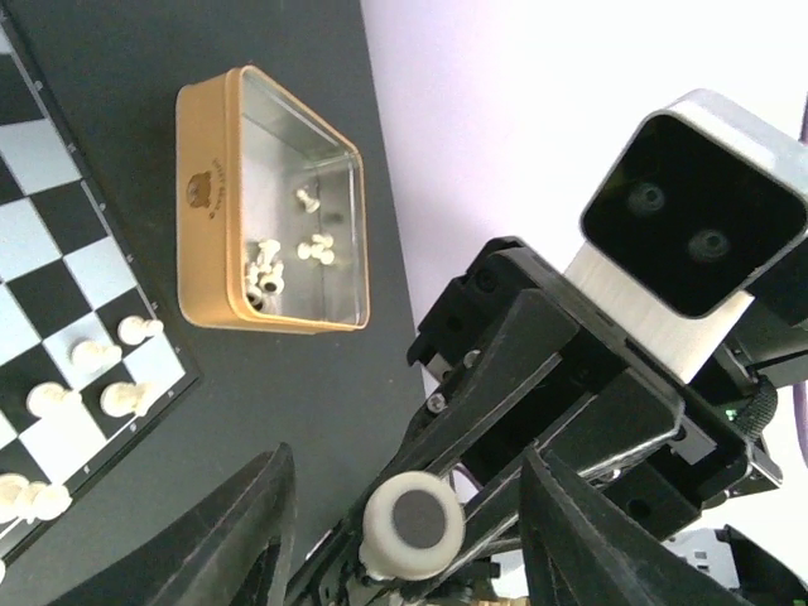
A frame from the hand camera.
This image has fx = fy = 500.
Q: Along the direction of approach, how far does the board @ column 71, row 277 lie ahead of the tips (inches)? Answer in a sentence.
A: Only counting the approach direction, the board @ column 71, row 277 is forward of the fingertip plane by 6.3 inches.
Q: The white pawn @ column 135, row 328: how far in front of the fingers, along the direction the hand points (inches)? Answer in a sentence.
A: The approach depth from the fingertips to the white pawn @ column 135, row 328 is about 6.7 inches.
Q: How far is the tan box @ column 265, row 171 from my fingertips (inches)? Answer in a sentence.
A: The gap from the gripper tips to the tan box @ column 265, row 171 is around 15.6 inches.
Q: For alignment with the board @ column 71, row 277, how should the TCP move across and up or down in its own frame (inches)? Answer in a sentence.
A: To center the board @ column 71, row 277 on the tool axis, the gripper moves 7.0 inches to the left and 1.0 inches down.
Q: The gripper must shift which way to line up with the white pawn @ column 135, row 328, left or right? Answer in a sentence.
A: Aligning the TCP with the white pawn @ column 135, row 328 requires a shift to the left.
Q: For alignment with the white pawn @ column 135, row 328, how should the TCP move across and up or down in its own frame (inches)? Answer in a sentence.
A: To line the gripper up with the white pawn @ column 135, row 328 in its own frame, it should move 6.1 inches to the left and 2.4 inches down.
